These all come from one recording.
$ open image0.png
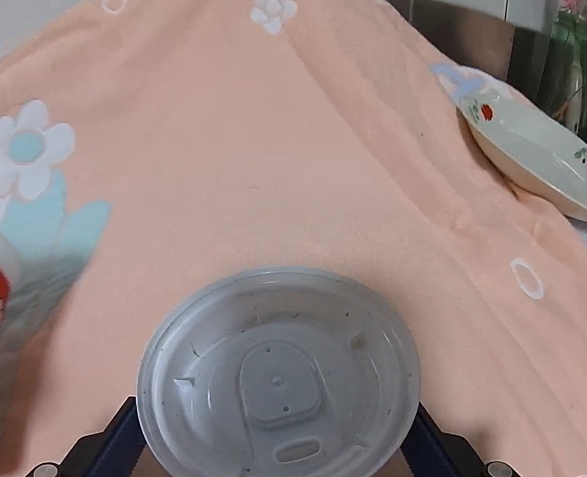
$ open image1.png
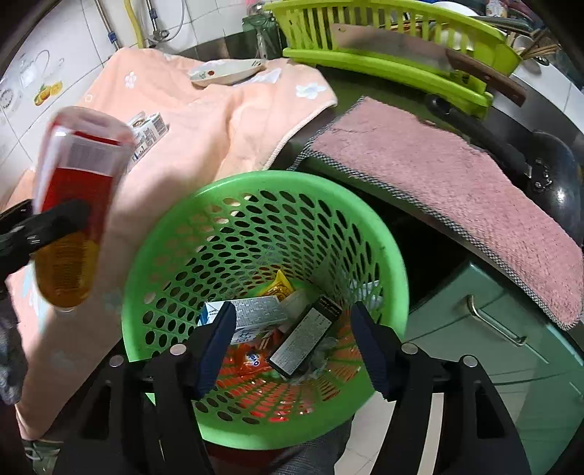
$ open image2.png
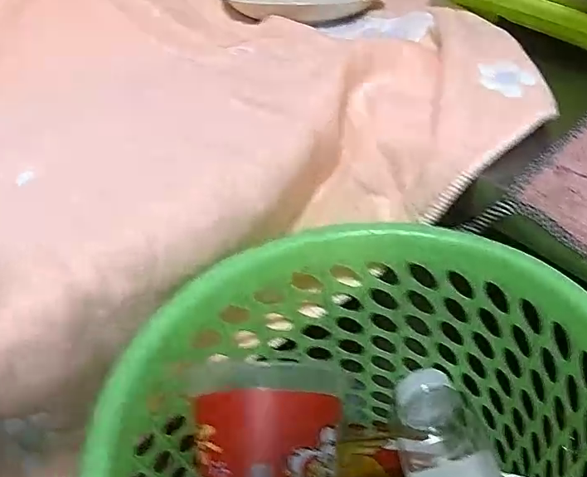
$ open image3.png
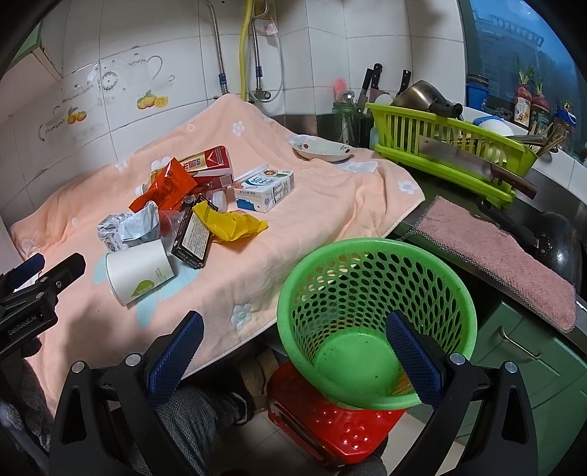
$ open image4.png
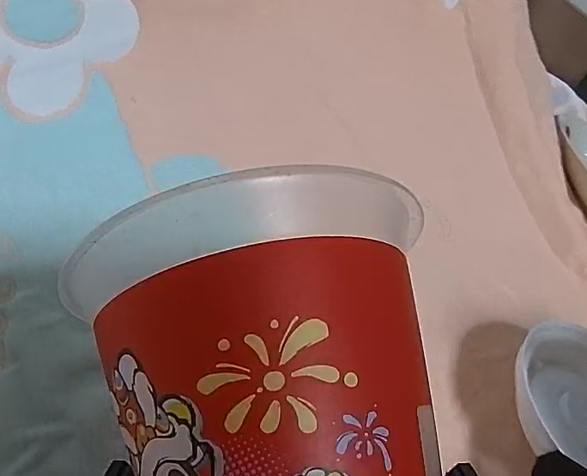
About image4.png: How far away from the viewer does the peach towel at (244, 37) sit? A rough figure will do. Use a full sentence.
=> Along the camera's viewing axis, the peach towel at (244, 37) is 28 cm out.
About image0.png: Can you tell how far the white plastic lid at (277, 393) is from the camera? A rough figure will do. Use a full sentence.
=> The white plastic lid at (277, 393) lies at roughly 10 cm from the camera.
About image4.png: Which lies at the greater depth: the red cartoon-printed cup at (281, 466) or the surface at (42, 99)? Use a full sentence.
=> Seen from the camera, of the red cartoon-printed cup at (281, 466) and the surface at (42, 99) the further one is the surface at (42, 99).
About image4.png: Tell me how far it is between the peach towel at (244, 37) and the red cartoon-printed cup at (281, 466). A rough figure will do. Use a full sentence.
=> The actual distance between the peach towel at (244, 37) and the red cartoon-printed cup at (281, 466) is close to 25 cm.
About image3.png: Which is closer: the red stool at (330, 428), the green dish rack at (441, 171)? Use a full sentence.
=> Of the green dish rack at (441, 171) and the red stool at (330, 428), the one nearer the lens is the red stool.
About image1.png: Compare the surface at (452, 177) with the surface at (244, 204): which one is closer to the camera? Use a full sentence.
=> Of the two, the surface at (452, 177) and the surface at (244, 204), the one nearest the camera is the surface at (452, 177).
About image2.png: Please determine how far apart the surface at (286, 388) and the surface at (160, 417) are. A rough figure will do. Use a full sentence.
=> The surface at (286, 388) and the surface at (160, 417) sit about 7 cm from each other.
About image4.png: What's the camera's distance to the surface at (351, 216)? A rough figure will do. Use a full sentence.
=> The z-distance from the camera to the surface at (351, 216) is 10 cm.
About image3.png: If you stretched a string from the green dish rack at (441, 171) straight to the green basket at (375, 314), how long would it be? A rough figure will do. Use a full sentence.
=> The real-world distance between the green dish rack at (441, 171) and the green basket at (375, 314) is approximately 36 cm.
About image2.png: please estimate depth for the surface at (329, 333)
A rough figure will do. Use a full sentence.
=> The distance between the lens and the surface at (329, 333) is 32 cm.
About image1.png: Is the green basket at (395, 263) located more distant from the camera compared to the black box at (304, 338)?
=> No.
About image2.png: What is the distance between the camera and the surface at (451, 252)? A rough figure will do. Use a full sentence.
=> As far as I can tell, the surface at (451, 252) is 28 cm from the camera.
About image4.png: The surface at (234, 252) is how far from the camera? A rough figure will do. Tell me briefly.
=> The depth of the surface at (234, 252) is 9 cm.
